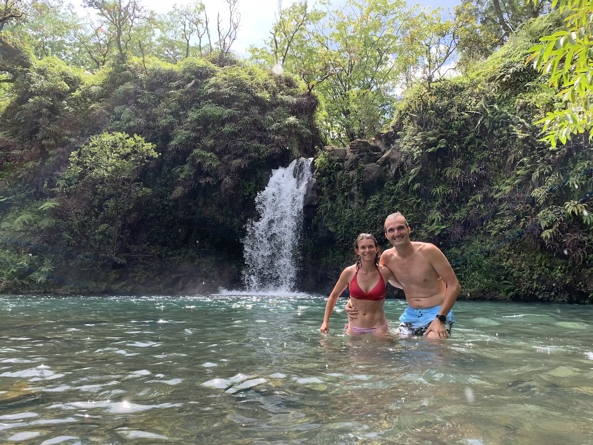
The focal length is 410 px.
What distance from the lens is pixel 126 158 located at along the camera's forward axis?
17781 millimetres

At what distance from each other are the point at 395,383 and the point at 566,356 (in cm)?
223

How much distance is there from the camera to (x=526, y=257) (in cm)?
1230

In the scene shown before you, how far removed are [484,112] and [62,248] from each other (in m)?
17.2

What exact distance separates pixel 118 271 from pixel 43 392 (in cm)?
1529

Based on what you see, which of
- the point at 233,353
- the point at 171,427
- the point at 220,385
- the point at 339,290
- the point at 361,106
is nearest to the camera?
the point at 171,427

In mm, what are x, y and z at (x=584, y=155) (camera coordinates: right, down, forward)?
(8306, -1929, 11883)

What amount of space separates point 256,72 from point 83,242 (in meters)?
11.7

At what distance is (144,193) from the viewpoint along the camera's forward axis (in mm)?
18078

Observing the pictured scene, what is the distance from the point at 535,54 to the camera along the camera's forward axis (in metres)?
3.21

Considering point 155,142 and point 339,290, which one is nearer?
point 339,290

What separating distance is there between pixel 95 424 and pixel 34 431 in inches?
12.4

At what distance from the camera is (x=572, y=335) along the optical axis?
18.5 ft

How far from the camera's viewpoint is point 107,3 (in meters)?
23.7

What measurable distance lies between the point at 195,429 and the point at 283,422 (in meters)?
0.52

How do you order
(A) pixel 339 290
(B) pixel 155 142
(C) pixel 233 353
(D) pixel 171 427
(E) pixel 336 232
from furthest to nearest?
1. (B) pixel 155 142
2. (E) pixel 336 232
3. (A) pixel 339 290
4. (C) pixel 233 353
5. (D) pixel 171 427

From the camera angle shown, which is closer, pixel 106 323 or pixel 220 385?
pixel 220 385

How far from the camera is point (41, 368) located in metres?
3.80

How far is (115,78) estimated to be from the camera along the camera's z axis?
21.5 m

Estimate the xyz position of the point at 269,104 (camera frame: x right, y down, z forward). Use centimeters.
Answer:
(-133, -585, 2041)

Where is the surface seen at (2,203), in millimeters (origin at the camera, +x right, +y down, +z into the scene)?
(-13198, -831, 18500)

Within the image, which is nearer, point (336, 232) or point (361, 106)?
point (336, 232)

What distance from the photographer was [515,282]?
481 inches
